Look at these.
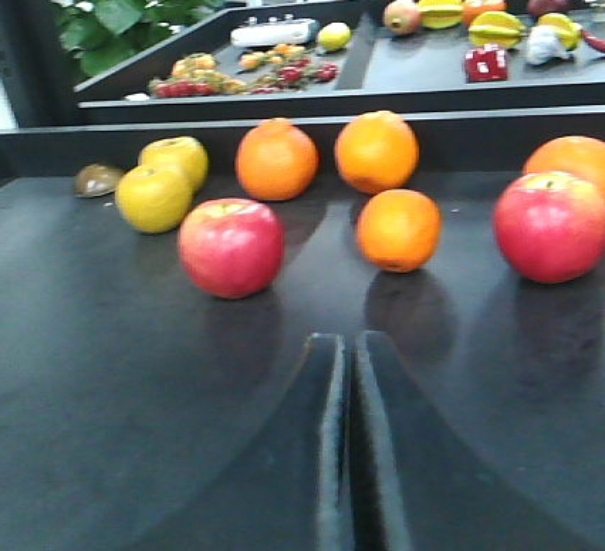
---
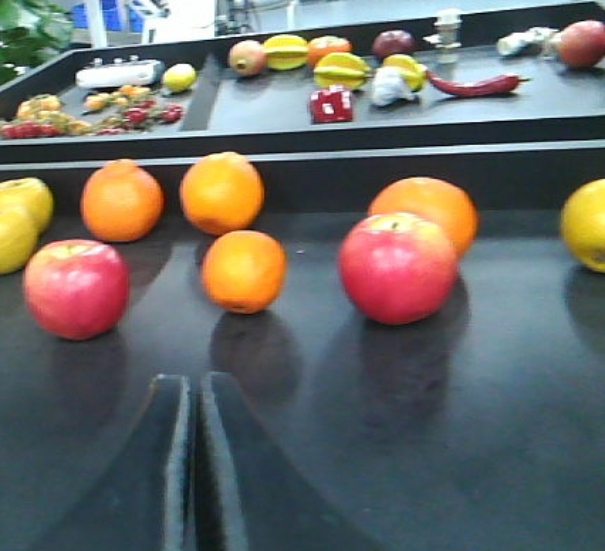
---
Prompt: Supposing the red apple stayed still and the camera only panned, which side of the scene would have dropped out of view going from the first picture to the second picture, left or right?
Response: left

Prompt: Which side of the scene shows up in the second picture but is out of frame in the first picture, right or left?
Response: right

